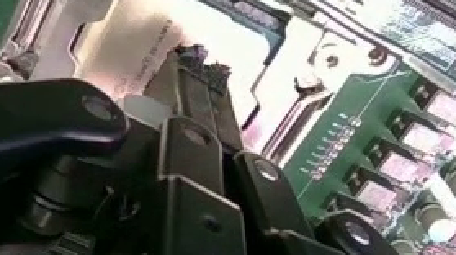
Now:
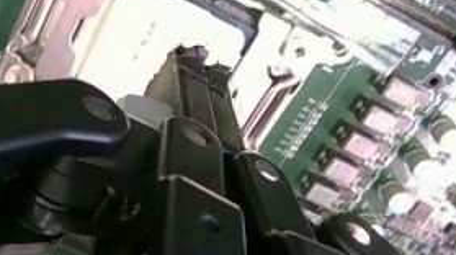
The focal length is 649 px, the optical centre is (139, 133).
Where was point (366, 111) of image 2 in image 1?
[406, 128]
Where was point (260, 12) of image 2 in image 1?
[288, 15]
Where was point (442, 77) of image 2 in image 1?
out of view
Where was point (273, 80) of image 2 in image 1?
[301, 93]
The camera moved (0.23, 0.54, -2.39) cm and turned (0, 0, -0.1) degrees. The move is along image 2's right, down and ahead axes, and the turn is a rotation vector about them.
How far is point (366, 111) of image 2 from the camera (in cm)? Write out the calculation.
Match in image 1: (406, 128)
Lens distortion: small
Without the rotation = (406, 128) rotated by (0, 0, 0.1) degrees = (406, 128)
Disparity in x = 406 - 366 = 40 px
Pixels from centre = 406 - 139 = 267 px
Depth = (focal length × move right - pixels from centre × move ahead) / disparity = (649 × 0.23 - 267 × (-2.39)) / 40 = (149.27 - (-638.13)) / 40 = 787.4 / 40 = 19.7 cm
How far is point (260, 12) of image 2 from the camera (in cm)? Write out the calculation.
Match in image 1: (288, 15)
Lens distortion: small
Without the rotation = (288, 15) rotated by (0, 0, 0.1) degrees = (288, 15)
Disparity in x = 288 - 260 = 28 px
Pixels from centre = 288 - 139 = 149 px
Depth = (focal length × move right - pixels from centre × move ahead) / disparity = (649 × 0.23 - 149 × (-2.39)) / 28 = (149.27 - (-356.11)) / 28 = 505.38 / 28 = 18.0 cm
